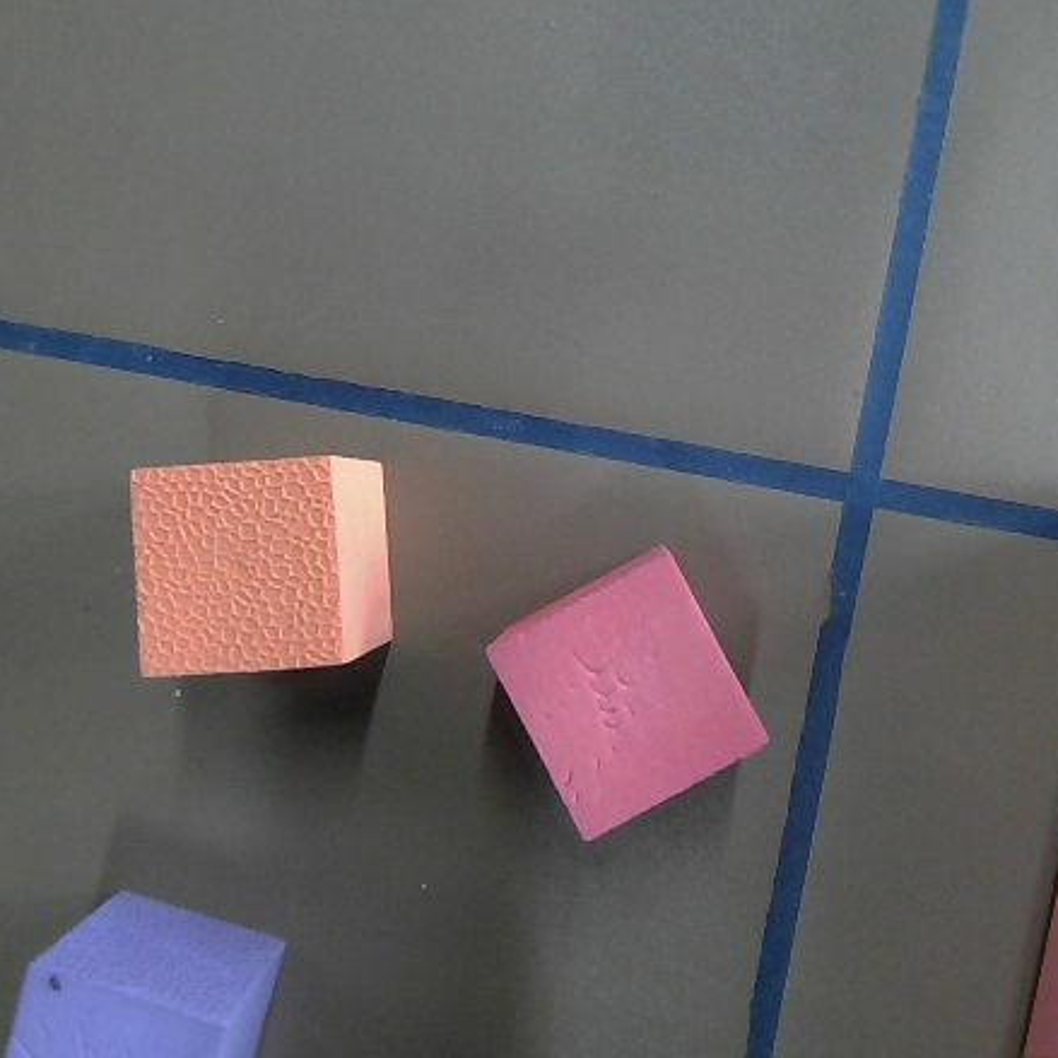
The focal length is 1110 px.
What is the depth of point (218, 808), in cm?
37.9
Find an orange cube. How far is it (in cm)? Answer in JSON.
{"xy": [263, 565], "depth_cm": 31.8}
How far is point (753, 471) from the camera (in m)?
0.371
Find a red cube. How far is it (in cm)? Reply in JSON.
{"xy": [627, 688], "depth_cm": 31.5}
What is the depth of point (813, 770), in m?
0.369
